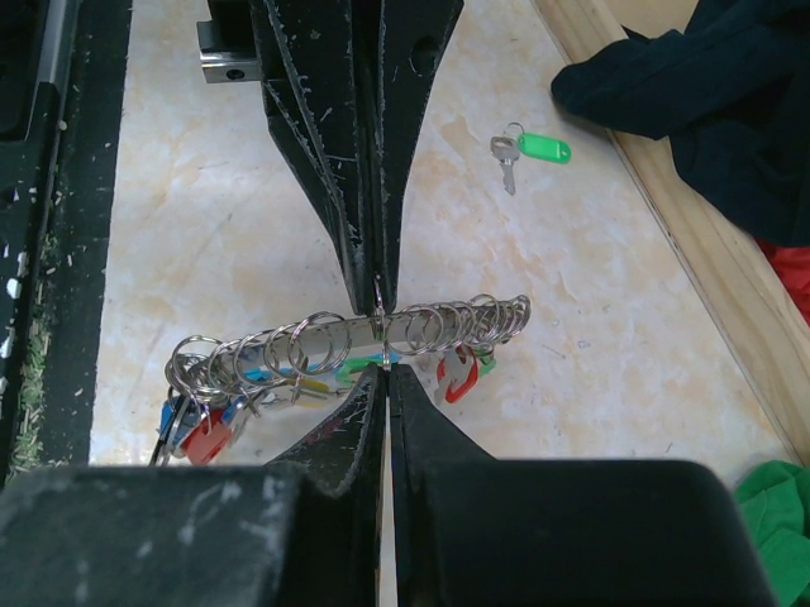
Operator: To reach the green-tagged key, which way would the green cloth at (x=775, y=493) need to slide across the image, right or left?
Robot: Left.
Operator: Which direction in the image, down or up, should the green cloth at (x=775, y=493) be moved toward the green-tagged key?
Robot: Up.
